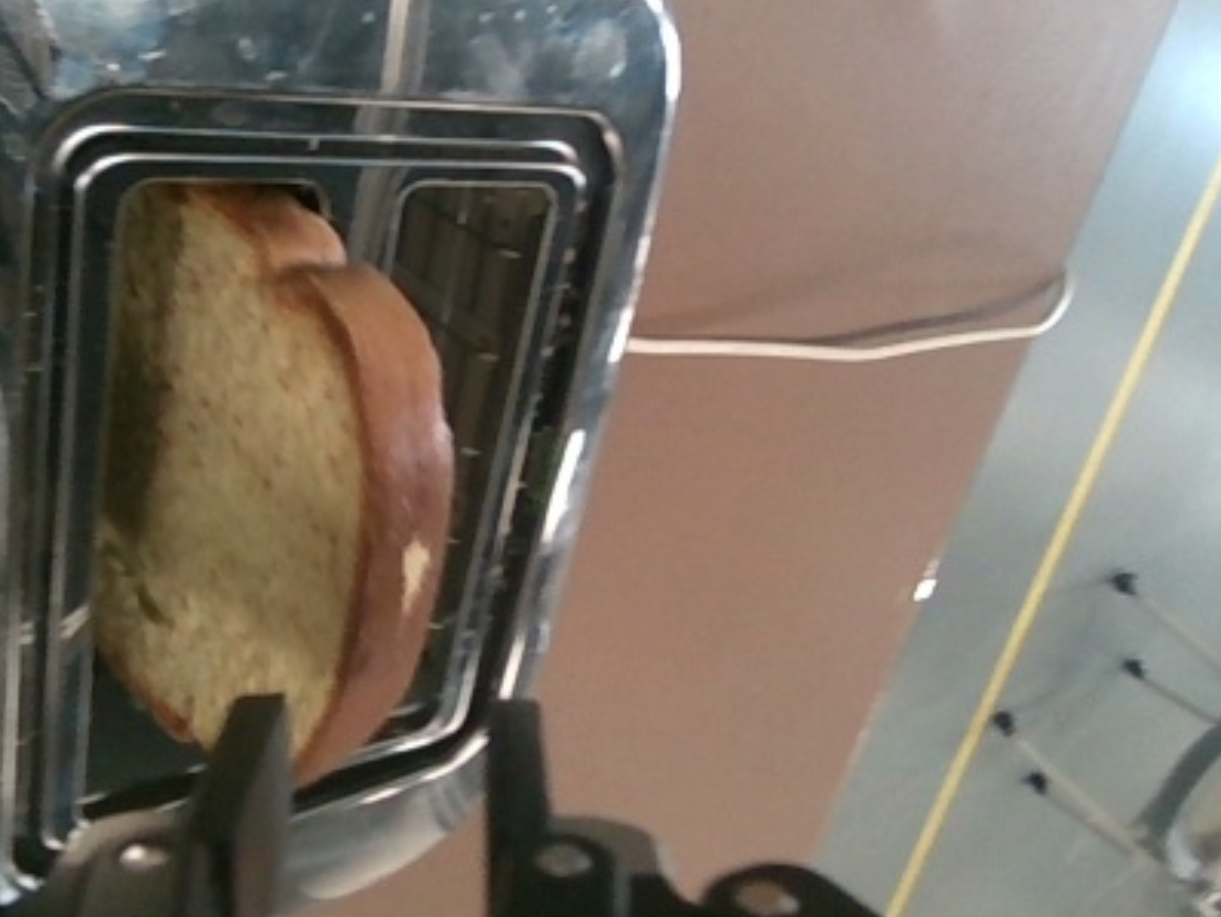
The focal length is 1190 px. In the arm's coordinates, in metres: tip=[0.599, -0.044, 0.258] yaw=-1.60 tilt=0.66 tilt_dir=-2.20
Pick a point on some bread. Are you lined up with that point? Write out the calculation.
Bread: pixel (277, 443)
Going straight down, the gripper lands at: (194, 515)
Offset right in the image ≈ 0.011 m
Offset up in the image ≈ 0.020 m
Image right, in the arm's axes = (cos(yaw), sin(yaw)) = (cos(-1.60), sin(-1.60)) = (-0.029, -1.000)
Image up, in the arm's axes = (-sin(yaw), cos(yaw)) = (1.000, -0.029)
Move = offset right * image right + offset up * image up = 0.011 * (-0.029, -1.000) + 0.020 * (1.000, -0.029) = (0.020, -0.012) m
New position = tip + move = (0.599, -0.044) + (0.020, -0.012) = (0.619, -0.056) m
Length of the move = sqrt(0.020^2 + (-0.012)^2) = 0.023 m
Lined up (within 0.02 m)? 0.023 >= 0.02, so no
